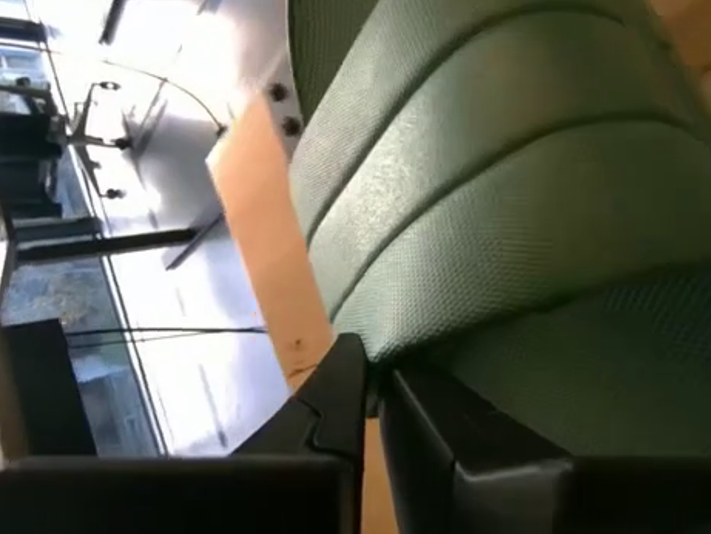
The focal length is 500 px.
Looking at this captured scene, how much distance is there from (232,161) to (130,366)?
3037 millimetres

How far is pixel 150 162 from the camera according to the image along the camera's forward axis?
8.475 ft

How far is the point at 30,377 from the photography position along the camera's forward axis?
1.350 ft

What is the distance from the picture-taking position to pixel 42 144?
254.4 centimetres

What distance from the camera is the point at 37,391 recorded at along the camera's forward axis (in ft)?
1.349

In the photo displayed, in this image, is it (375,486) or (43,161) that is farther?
(43,161)

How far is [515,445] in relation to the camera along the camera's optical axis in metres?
0.061

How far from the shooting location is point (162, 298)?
2668 millimetres

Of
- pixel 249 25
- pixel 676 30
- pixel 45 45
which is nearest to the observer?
pixel 676 30

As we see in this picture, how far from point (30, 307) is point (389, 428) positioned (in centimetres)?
319.4

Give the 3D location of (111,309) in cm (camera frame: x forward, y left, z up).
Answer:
(296.1, 148.5, -25.9)

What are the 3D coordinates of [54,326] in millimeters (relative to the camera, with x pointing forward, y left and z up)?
(449, 280, -55)

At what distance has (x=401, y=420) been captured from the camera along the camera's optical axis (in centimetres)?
8.0

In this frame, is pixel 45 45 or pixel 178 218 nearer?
pixel 178 218

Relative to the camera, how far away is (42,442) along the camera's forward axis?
392 millimetres

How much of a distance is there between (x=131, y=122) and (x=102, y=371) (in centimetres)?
145.5

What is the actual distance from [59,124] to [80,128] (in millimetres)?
237

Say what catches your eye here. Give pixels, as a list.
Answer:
- green strap [531, 193]
